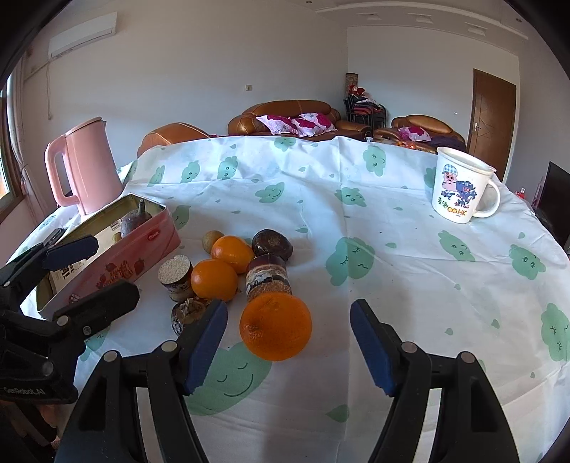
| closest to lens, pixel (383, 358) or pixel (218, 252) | pixel (383, 358) |
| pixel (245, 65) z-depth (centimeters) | 215 |
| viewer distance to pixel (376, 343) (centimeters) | 8 |
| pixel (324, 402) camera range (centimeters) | 11 |
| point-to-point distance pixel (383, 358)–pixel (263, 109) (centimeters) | 303 |
